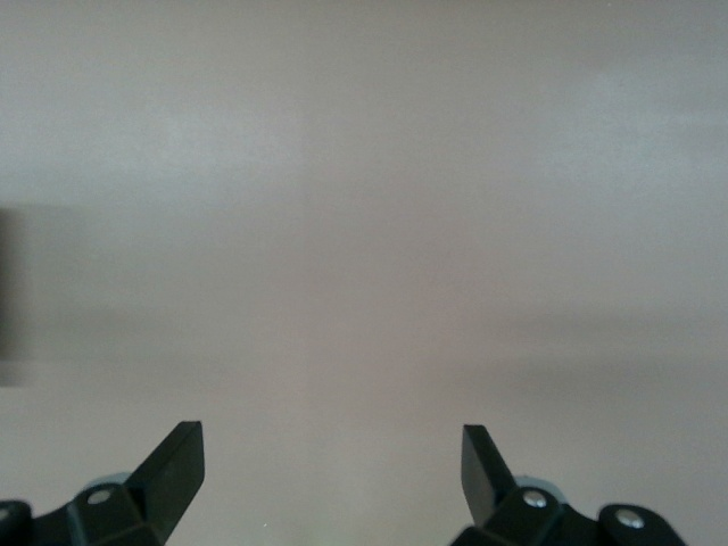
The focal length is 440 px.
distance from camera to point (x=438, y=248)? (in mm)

Around 567 mm.

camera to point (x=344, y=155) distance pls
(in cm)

It's 55.6 cm away.

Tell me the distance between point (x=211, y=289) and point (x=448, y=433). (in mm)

Roughly 378 mm in a straight line.

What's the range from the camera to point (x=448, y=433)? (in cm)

About 60.1 cm.

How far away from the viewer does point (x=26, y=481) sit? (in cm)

The depth is 64.4 cm.

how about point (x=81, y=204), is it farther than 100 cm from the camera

no

